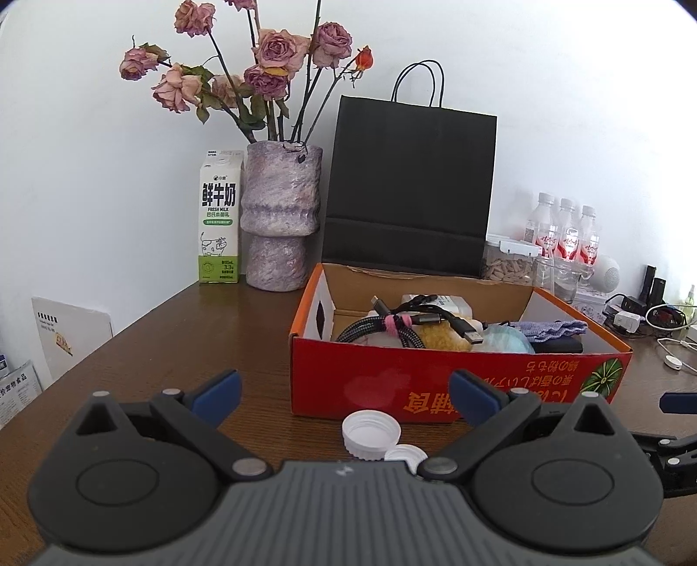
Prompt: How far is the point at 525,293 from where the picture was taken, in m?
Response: About 0.435 m

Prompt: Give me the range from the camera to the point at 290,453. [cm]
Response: About 20.0 cm

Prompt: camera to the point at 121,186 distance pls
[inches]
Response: About 23.1 in

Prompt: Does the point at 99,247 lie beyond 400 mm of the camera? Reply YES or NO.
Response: YES

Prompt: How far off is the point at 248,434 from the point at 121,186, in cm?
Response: About 67.2 cm

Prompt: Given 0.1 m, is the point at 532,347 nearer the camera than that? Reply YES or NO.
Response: NO

